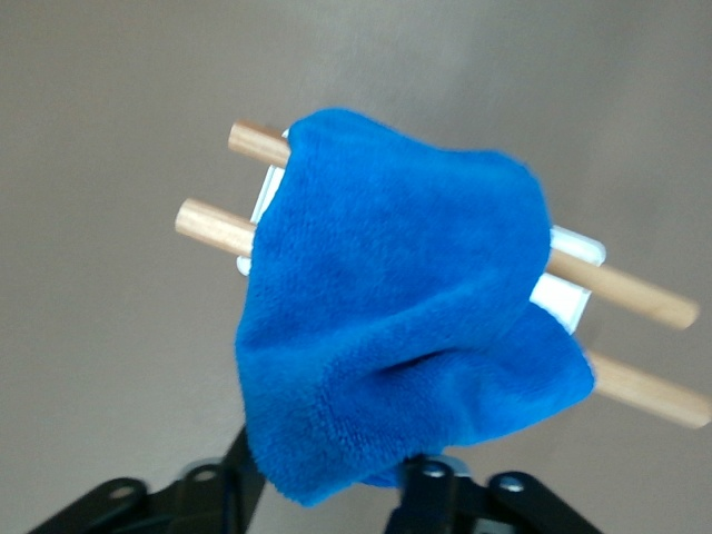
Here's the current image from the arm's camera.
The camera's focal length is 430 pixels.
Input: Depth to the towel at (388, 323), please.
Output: roughly 0.133 m
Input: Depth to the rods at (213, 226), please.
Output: roughly 0.160 m
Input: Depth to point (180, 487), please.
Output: roughly 0.110 m
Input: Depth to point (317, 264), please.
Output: roughly 0.140 m
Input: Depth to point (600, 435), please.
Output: roughly 0.315 m
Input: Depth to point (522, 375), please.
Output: roughly 0.143 m
